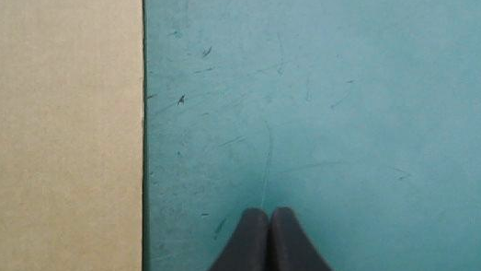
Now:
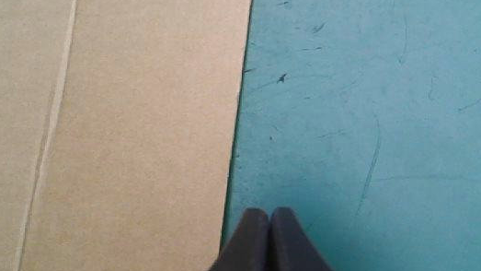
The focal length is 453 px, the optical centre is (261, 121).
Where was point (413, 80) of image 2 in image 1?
[291, 87]
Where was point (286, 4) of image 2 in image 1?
[176, 34]
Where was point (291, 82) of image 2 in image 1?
[189, 102]
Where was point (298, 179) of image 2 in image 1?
[206, 185]
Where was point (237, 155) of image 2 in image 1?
[151, 172]
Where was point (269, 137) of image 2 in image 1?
[176, 153]
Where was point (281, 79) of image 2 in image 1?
[181, 100]
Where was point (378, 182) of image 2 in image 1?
[273, 177]
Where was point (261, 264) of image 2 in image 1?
on the gripper
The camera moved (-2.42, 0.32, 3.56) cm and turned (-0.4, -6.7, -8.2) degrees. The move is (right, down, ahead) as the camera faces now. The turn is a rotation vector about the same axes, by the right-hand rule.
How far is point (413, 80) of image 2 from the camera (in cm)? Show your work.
Same point in image 1: (291, 87)
Lens distortion: small
With the camera's turn undone = (291, 87) rotated by (0.4, 6.7, 8.2) degrees = (350, 92)
Shift in x = 350 - 413 = -63 px
Pixels from centre = 350 - 261 = 89 px
Depth = (focal length · move right - pixels from centre · move ahead) / shift = (453 · (-2.42) - 89 · 3.56) / (-63) = (-1096.26 - 316.84) / (-63) = -1413.1 / (-63) = 22.4 cm
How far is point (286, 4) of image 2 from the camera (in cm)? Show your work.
Same point in image 1: (176, 34)
Lens distortion: small
With the camera's turn undone = (176, 34) rotated by (0.4, 6.7, 8.2) degrees = (243, 25)
Shift in x = 243 - 286 = -43 px
Pixels from centre = 243 - 261 = -18 px
Depth = (focal length · move right - pixels from centre · move ahead) / shift = (453 · (-2.42) - (-18) · 3.56) / (-43) = (-1096.26 - (-64.08)) / (-43) = -1032.18 / (-43) = 24.0 cm
